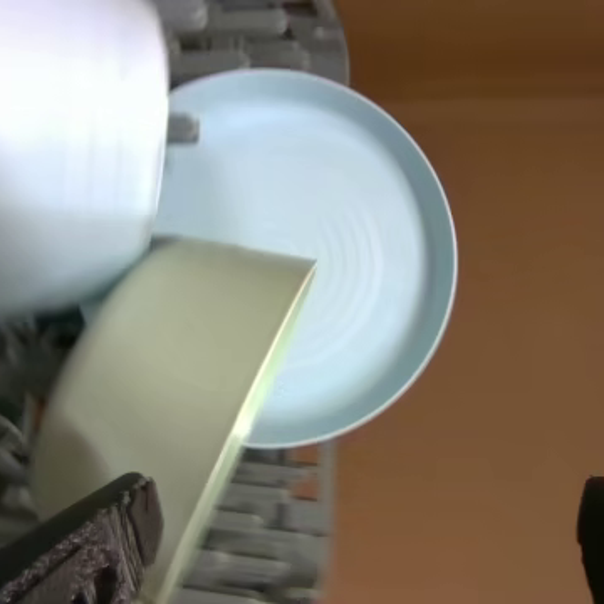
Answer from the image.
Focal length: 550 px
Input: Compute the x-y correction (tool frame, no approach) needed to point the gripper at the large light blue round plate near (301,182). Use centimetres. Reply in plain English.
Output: It needs 3.6 cm to the left and 0.7 cm up.
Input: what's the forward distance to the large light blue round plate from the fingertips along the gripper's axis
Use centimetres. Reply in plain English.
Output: I'd say 22.3 cm.
